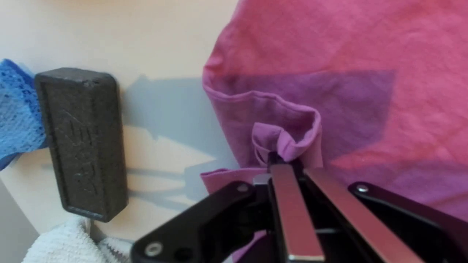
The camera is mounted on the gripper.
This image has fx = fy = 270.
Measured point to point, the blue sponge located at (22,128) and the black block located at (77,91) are 8.3cm apart.
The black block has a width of 5.7cm.
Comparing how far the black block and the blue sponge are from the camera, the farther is the blue sponge.
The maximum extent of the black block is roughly 13.0cm.
